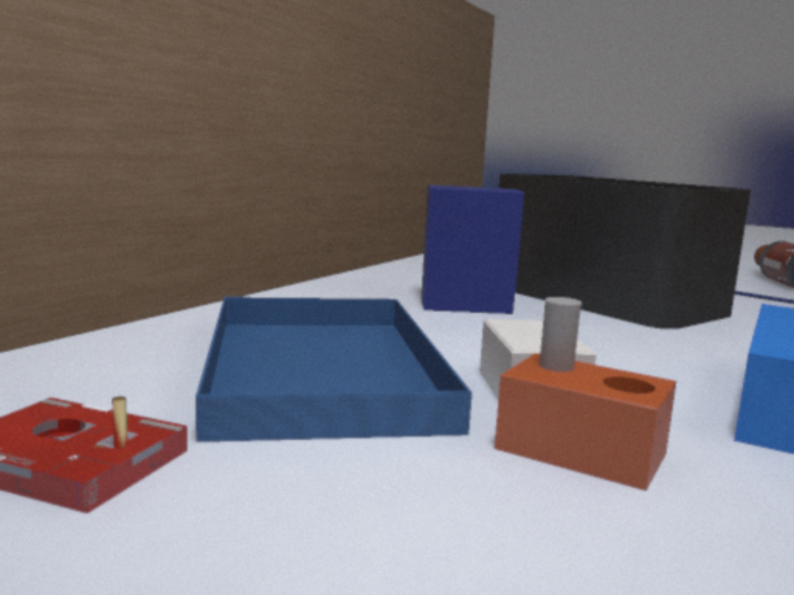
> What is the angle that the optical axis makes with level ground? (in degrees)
12°
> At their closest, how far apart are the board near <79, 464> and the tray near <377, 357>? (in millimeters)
9 mm
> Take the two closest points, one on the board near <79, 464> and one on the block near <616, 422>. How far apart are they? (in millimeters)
139 mm
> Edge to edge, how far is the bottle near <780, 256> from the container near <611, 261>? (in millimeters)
177 mm
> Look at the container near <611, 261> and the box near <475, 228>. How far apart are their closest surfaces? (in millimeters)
48 mm
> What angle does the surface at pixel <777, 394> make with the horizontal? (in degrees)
90°
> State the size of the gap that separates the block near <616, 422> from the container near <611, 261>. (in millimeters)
260 mm
